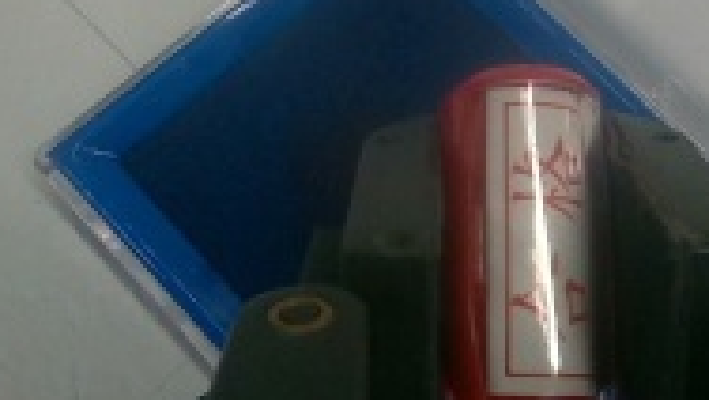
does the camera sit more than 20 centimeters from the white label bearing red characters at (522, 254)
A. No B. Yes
A. No
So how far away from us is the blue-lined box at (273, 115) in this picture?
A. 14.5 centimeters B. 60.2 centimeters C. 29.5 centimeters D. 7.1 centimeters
A. 14.5 centimeters
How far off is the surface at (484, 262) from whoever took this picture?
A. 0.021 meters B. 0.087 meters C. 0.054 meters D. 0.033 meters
B. 0.087 meters
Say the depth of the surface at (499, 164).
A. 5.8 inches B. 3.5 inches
B. 3.5 inches
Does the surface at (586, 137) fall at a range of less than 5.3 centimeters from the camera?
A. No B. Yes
A. No
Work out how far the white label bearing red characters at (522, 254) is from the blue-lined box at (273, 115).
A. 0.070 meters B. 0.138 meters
A. 0.070 meters
